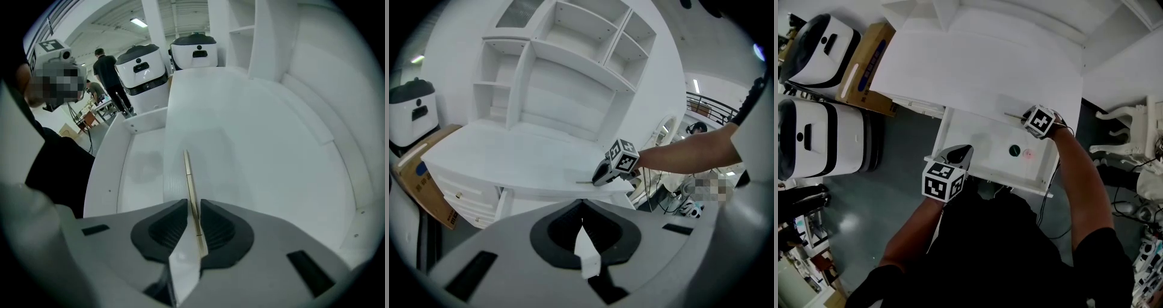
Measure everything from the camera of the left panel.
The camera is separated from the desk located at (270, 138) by 14.6 centimetres.
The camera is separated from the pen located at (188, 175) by 12.8 centimetres.
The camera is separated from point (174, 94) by 26.2 centimetres.
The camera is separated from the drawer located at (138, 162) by 30.1 centimetres.
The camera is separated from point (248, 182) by 11.4 centimetres.
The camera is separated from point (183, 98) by 24.1 centimetres.
